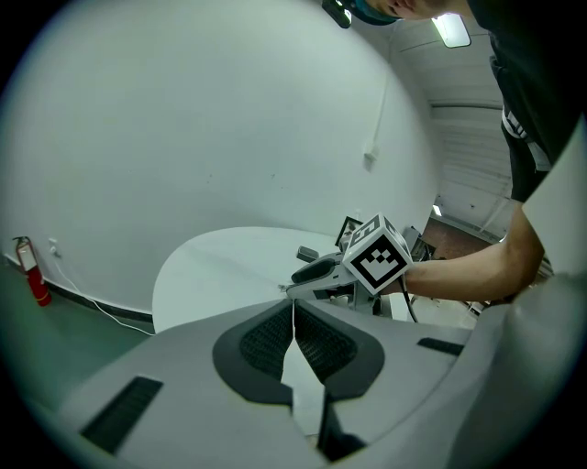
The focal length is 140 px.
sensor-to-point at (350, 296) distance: 8.1 inches
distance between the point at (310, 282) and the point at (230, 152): 20.7 inches
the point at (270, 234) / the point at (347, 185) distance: 21.5 inches
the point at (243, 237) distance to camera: 16.5 inches
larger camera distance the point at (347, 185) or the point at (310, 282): the point at (347, 185)
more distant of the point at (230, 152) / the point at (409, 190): the point at (409, 190)
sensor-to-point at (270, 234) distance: 20.5 inches
